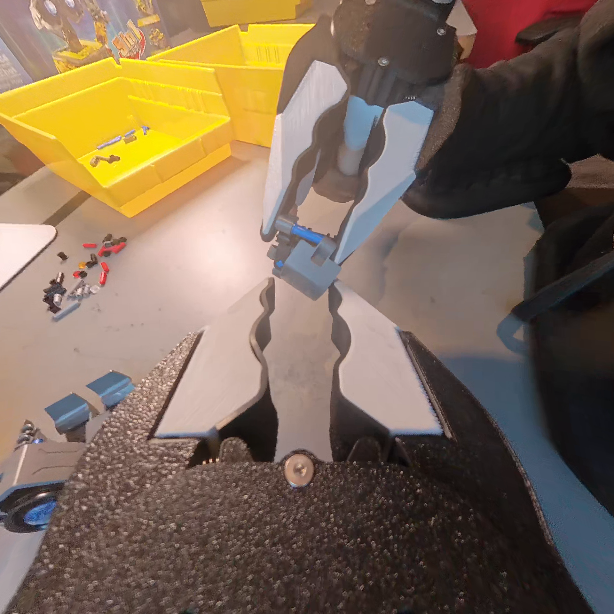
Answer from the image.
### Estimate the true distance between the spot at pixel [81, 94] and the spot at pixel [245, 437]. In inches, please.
About 25.3 in.

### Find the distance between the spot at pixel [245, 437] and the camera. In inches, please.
Estimated at 2.8 in.

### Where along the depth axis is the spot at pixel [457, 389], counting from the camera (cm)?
Depth: 7.4 cm.

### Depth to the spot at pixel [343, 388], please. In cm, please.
Around 7.4 cm.

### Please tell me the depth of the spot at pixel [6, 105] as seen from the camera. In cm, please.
It's 38.1 cm away.

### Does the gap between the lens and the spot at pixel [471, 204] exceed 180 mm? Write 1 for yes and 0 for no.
1

